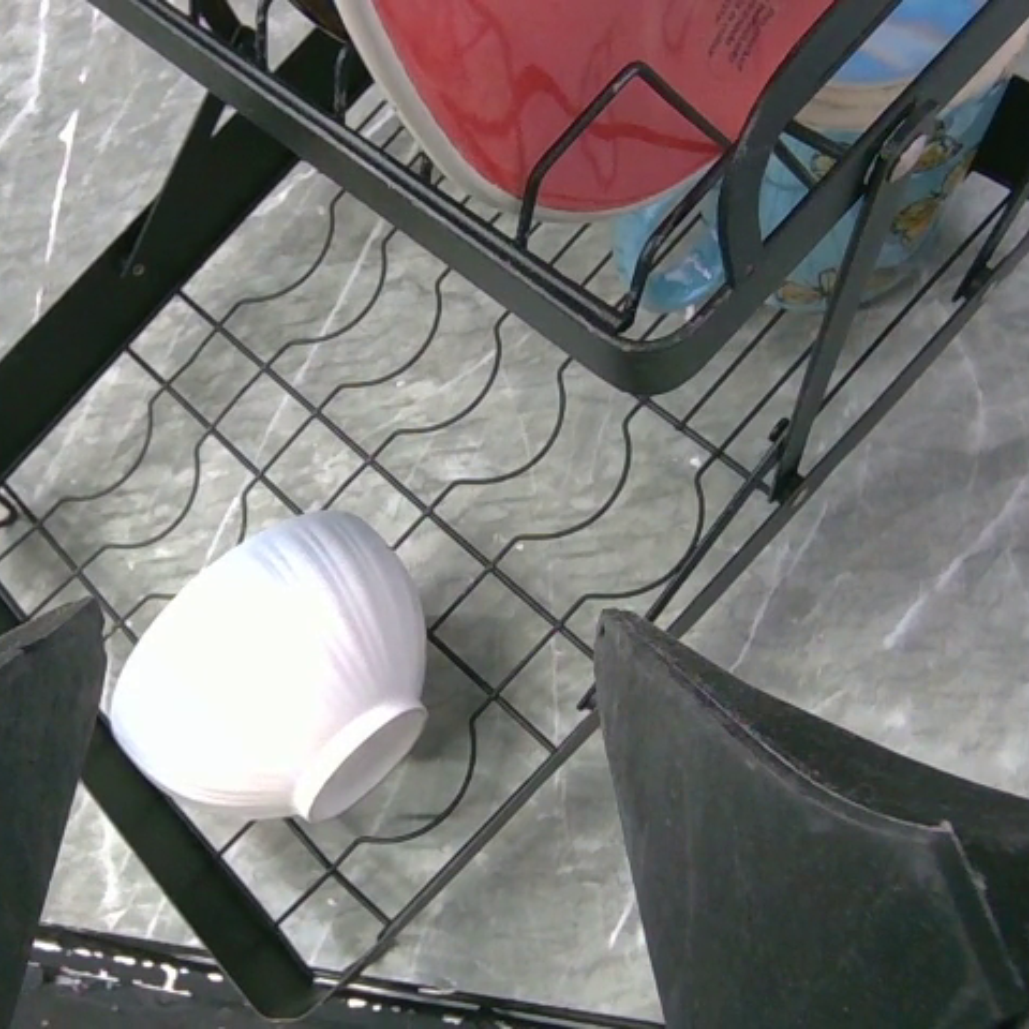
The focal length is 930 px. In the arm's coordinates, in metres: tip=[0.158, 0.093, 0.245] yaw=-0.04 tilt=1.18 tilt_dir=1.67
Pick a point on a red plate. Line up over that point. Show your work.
Red plate: pixel (491, 69)
Where the gripper would land: (562, 720)
Error right in the image ~ 0.034 m (as if seen from straight overhead; perspective puts the point's pixel left of the landing spot)
Error up in the image ~ 0.065 m
Image right, in the arm's axes = (cos(yaw), sin(yaw)) = (cos(-0.04), sin(-0.04)) = (0.999, -0.040)
Image up, in the arm's axes = (-sin(yaw), cos(yaw)) = (0.040, 0.999)
Move = error right * image right + error up * image up = 0.034 * (0.999, -0.040) + 0.065 * (0.040, 0.999) = (0.037, 0.064) m
Goal = tip + move = (0.158, 0.093) + (0.037, 0.064) = (0.195, 0.157) m
Distance to move = sqrt(0.037**2 + 0.064**2) = 0.074 m
Lined up before moving (within 0.02 m)? 0.074 >= 0.02, so no
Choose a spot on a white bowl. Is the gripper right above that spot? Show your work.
White bowl: pixel (264, 702)
Where the gripper would land: (562, 720)
Error right in the image ~ -0.075 m
Error up in the image ~ -0.001 m
Image right, in the arm's axes = (cos(yaw), sin(yaw)) = (cos(-0.04), sin(-0.04)) = (0.999, -0.040)
Image up, in the arm's axes = (-sin(yaw), cos(yaw)) = (0.040, 0.999)
Move = error right * image right + error up * image up = -0.075 * (0.999, -0.040) + (-0.001) * (0.040, 0.999) = (-0.075, 0.002) m
Goal = tip + move = (0.158, 0.093) + (-0.075, 0.002) = (0.083, 0.095) m
Distance to move = sqrt((-0.075)**2 + 0.002**2) = 0.075 m
Lined up (within 0.02 m)? 0.075 >= 0.02, so no
